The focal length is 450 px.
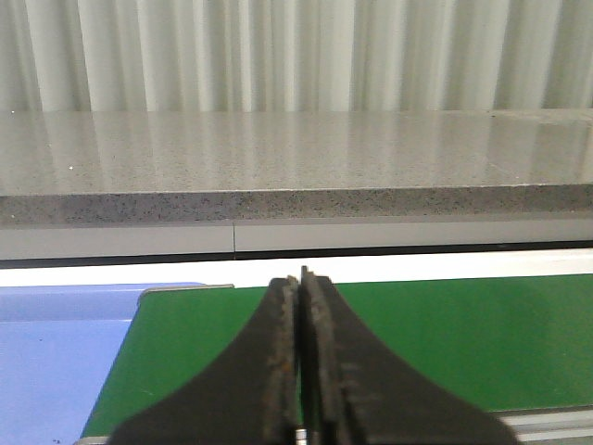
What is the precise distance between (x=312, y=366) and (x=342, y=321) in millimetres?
11

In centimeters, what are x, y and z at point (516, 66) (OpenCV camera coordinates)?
(50.3, -31.1, 105.1)

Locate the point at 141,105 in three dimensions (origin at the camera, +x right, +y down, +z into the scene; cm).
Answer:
(-36.3, -22.5, 106.3)

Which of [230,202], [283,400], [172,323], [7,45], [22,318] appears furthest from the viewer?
[7,45]

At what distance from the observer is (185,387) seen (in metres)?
0.068

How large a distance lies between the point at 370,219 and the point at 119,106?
0.732m

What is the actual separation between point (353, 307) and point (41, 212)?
404 mm

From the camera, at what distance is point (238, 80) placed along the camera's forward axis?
3.485ft

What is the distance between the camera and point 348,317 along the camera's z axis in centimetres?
9.6

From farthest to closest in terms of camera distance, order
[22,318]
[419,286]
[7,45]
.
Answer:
[7,45] → [22,318] → [419,286]

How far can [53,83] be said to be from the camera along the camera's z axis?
1.030 metres

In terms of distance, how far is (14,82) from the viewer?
1.054 m

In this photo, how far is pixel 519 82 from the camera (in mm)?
1059

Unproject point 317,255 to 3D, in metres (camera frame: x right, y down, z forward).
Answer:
(0.027, 0.072, 0.610)

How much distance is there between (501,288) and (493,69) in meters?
0.780

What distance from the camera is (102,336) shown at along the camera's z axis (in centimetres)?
43.6

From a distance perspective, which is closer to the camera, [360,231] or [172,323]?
[172,323]

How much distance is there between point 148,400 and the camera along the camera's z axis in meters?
0.278

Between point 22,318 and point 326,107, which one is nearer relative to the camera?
point 22,318

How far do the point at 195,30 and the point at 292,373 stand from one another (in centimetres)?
102.1

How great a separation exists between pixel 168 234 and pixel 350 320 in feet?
1.685

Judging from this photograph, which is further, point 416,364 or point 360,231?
point 360,231

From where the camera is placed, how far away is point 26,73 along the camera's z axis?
1.050m
